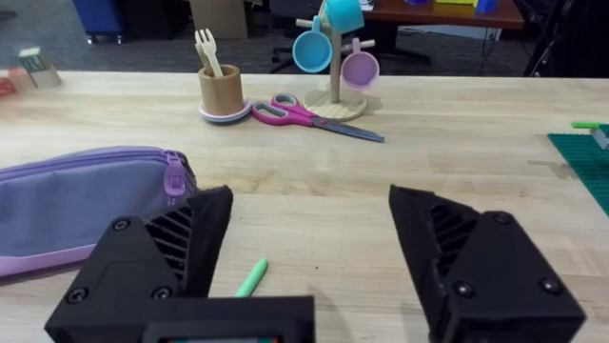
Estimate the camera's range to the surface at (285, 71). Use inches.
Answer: 100.1 in, roughly.
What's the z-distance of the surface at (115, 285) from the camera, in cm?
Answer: It's about 11.0 cm away.
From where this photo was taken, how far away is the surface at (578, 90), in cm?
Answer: Looks like 57.3 cm.
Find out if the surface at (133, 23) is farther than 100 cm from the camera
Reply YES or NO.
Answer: YES
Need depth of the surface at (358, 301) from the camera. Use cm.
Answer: 29.9 cm from the camera.
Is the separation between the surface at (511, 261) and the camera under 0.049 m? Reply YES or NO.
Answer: NO
